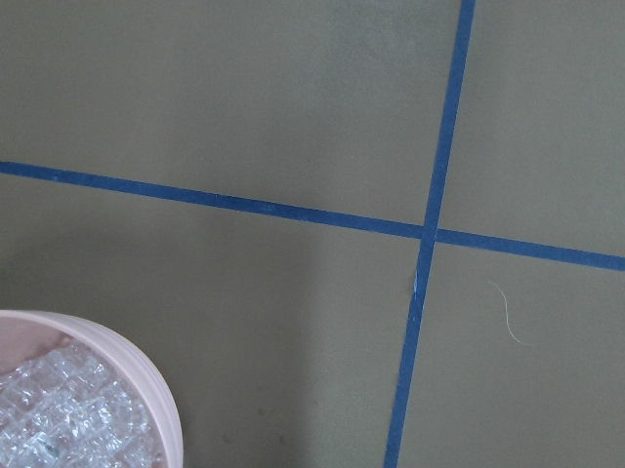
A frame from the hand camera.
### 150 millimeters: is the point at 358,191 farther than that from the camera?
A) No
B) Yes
B

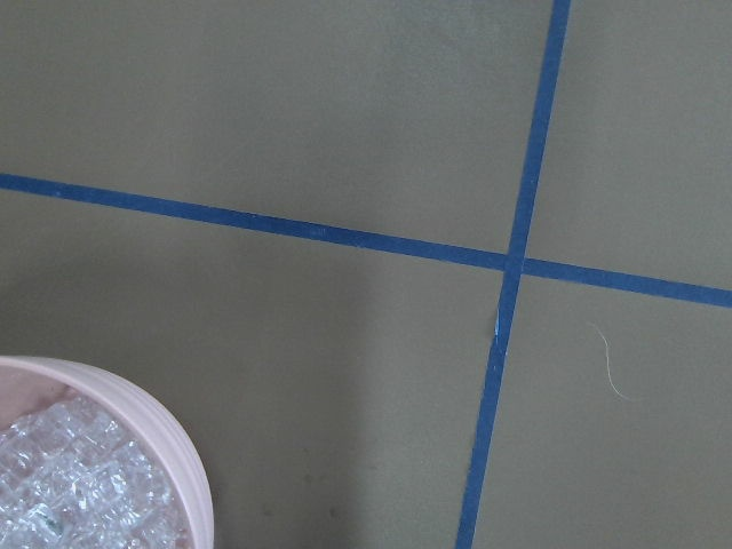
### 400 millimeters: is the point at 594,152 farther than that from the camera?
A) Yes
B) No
B

